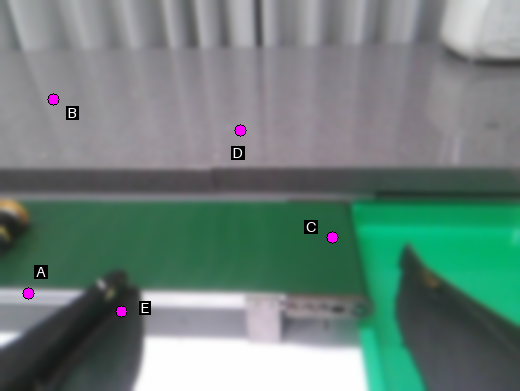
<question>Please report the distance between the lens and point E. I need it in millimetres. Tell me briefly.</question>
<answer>Somewhere near 103 mm.</answer>
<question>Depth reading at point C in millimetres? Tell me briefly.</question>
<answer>Roughly 443 mm.</answer>
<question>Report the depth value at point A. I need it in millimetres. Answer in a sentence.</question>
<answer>I'd estimate 398 mm.</answer>
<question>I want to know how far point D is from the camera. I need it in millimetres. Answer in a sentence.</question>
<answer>It's 634 mm away.</answer>
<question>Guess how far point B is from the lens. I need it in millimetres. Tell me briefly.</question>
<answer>About 783 mm from the camera.</answer>
